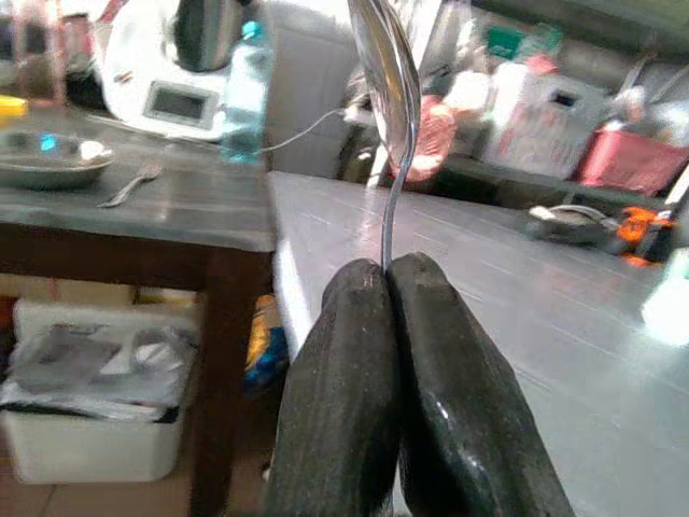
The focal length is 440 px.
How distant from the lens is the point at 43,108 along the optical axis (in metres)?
0.846

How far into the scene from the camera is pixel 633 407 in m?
0.342

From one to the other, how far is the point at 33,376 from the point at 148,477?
1.074 ft

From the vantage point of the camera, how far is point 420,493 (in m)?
0.063

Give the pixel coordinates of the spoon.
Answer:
(389, 86)

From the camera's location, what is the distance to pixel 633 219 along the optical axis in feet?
2.637

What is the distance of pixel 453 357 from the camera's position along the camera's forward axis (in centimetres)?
6.3

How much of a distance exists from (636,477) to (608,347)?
188mm

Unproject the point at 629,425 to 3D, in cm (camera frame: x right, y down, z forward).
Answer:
(21.0, 12.9, 31.8)

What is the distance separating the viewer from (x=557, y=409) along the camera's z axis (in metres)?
0.315

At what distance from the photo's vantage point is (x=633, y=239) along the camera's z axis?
79.6 cm

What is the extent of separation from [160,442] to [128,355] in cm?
19.2

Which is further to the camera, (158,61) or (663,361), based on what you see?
(158,61)

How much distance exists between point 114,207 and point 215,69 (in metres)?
0.485

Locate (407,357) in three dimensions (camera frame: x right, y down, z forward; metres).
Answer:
(0.010, 0.016, 0.067)

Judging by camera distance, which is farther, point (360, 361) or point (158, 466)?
point (158, 466)

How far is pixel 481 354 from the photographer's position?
0.064 m

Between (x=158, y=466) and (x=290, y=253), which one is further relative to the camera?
(x=158, y=466)
